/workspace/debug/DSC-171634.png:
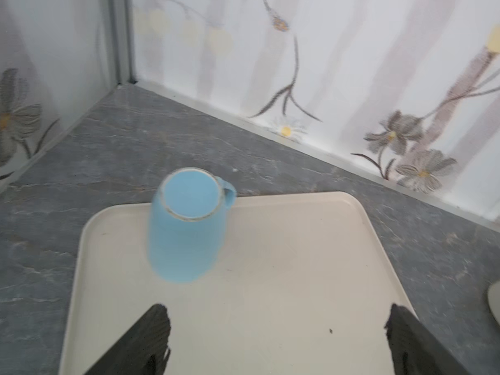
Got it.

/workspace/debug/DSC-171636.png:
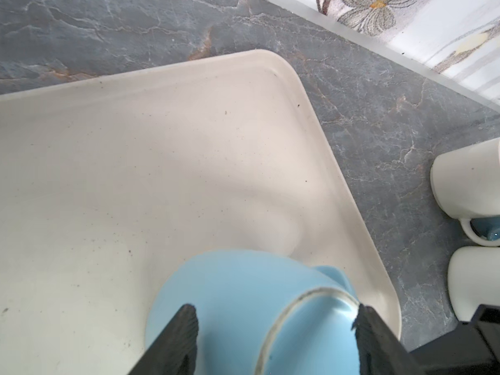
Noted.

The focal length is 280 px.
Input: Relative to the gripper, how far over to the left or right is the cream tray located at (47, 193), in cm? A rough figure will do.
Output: Looks like 12 cm left.
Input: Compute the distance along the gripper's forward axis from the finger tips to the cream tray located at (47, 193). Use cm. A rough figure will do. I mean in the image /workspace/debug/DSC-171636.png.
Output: Approximately 6 cm.
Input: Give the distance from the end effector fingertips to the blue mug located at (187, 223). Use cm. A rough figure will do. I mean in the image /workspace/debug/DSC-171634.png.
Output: Estimated at 17 cm.
